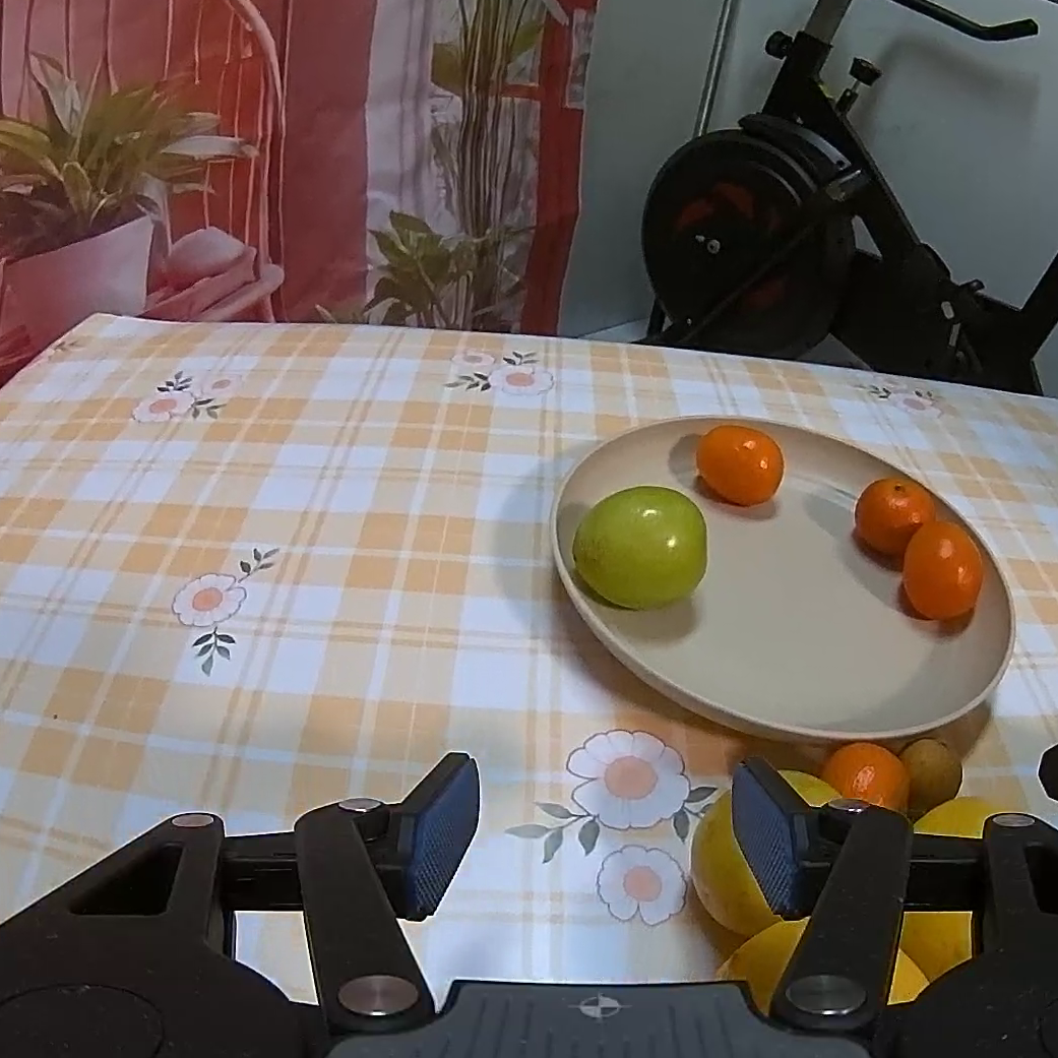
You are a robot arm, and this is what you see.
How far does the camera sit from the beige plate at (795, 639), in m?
The beige plate at (795, 639) sits about 0.290 m away.
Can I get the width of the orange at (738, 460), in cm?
Something like 4.0 cm.
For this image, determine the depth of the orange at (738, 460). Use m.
That's 0.335 m.
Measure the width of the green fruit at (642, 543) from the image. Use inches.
About 1.9 in.
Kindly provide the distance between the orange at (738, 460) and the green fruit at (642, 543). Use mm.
Approximately 94 mm.
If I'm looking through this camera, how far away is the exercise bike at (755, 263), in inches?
50.9 in, roughly.
